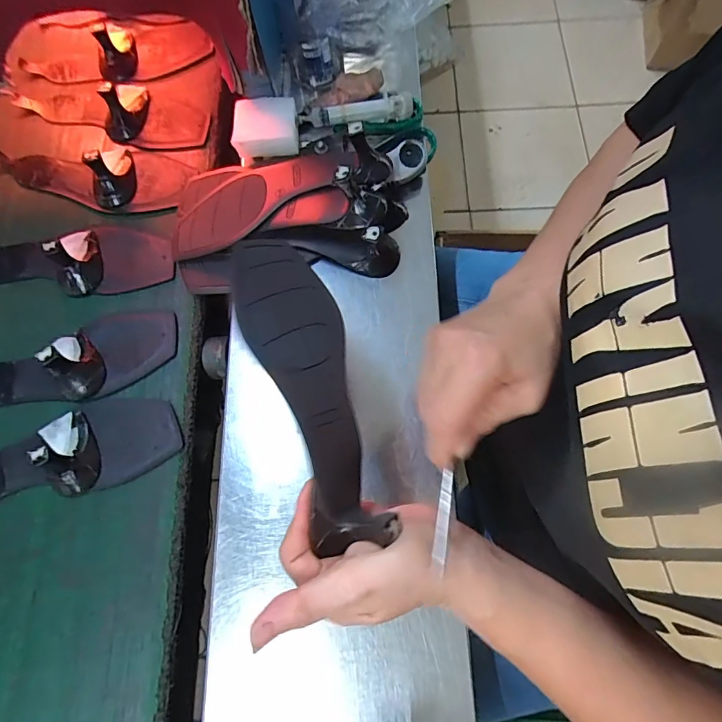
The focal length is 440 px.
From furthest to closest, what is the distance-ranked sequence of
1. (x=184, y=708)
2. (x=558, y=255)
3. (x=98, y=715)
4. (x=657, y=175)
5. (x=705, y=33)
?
(x=705, y=33) > (x=184, y=708) > (x=98, y=715) > (x=558, y=255) > (x=657, y=175)

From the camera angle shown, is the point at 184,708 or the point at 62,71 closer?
the point at 184,708

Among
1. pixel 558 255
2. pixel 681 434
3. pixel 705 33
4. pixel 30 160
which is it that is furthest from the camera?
pixel 705 33

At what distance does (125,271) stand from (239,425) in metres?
0.217

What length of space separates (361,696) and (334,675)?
0.078ft

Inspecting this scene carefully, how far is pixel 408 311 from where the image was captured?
1.388ft

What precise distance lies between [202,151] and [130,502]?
380 millimetres

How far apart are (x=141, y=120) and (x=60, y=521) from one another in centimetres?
43.5

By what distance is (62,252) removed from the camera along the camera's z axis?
1.407ft

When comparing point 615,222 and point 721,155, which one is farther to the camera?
point 615,222

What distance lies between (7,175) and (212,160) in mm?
234

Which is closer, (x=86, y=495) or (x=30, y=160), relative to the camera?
(x=86, y=495)

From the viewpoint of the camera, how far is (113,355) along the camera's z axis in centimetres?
43.0

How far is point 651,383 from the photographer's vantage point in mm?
200

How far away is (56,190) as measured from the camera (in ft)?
1.642

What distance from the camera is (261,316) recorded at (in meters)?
0.279

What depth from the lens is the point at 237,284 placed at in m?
0.284

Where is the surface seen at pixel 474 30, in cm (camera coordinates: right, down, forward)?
(43.2, -126.3, 166.6)

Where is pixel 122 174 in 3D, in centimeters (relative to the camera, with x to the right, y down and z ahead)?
(-26.1, -20.5, 48.3)

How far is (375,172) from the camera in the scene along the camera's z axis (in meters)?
0.406

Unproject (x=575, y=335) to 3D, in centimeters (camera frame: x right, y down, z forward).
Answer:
(11.7, -1.4, 24.1)

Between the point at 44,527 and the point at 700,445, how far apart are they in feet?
1.561

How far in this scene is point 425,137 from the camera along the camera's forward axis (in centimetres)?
46.6
